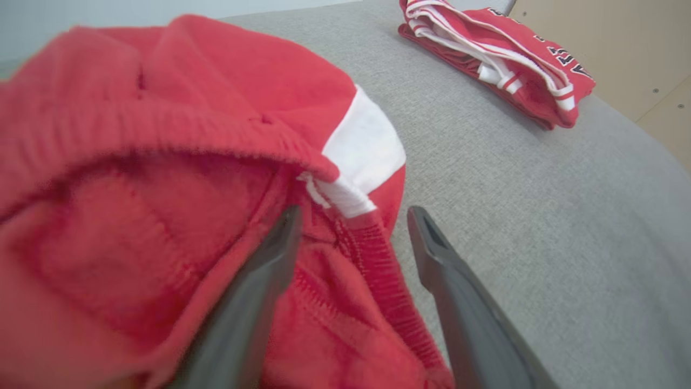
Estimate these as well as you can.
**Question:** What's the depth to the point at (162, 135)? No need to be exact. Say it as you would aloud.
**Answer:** seven centimetres

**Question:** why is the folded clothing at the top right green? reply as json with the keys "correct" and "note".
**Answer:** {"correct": false, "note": "the folded clothing at the top right is red and white, not green"}

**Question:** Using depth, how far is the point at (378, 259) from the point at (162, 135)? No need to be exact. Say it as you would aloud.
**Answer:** eight centimetres

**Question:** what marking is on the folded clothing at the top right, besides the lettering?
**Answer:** white stripes

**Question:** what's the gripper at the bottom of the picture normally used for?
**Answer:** it's used for grabbing, holding and moving things.

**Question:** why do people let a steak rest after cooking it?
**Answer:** resting helps the meat hold onto its juices when you cut it.

